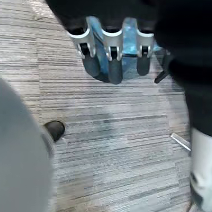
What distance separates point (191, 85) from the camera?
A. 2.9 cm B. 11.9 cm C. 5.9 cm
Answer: C.
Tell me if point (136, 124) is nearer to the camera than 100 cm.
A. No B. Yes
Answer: B.
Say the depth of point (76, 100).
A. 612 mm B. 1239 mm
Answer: A.
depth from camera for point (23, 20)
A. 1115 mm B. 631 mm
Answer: B.
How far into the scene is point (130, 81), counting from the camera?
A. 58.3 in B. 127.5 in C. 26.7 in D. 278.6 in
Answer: C.
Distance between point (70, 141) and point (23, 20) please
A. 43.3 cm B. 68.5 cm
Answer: A.
